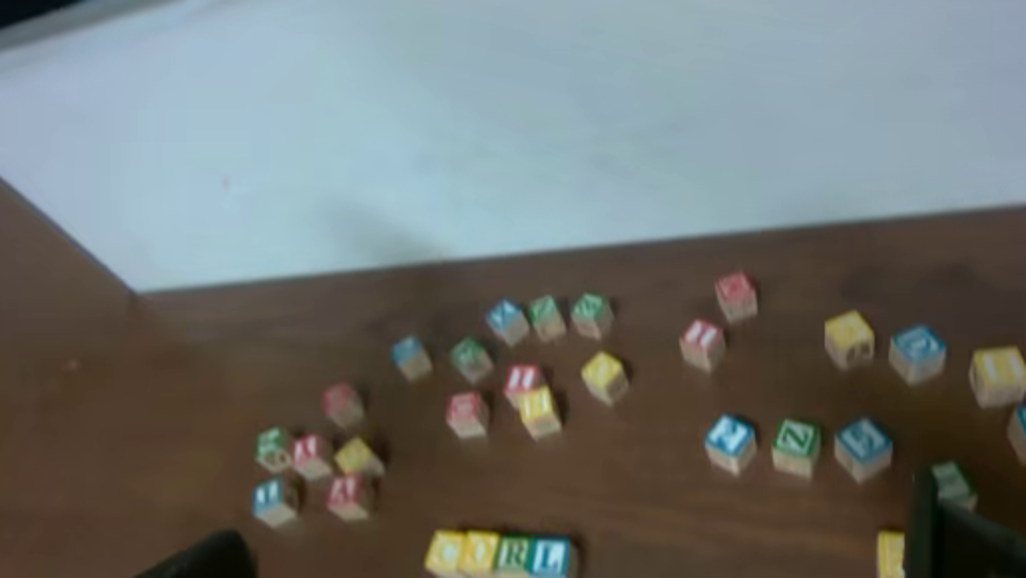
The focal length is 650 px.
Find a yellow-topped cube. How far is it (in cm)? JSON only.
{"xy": [851, 335], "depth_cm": 54.3}
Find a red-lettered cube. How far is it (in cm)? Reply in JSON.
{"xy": [311, 455], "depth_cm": 64.7}
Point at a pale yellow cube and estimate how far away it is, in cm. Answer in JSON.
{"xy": [479, 541], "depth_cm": 53.1}
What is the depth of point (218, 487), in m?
0.704
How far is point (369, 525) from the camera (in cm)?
61.2
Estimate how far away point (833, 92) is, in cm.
55.9
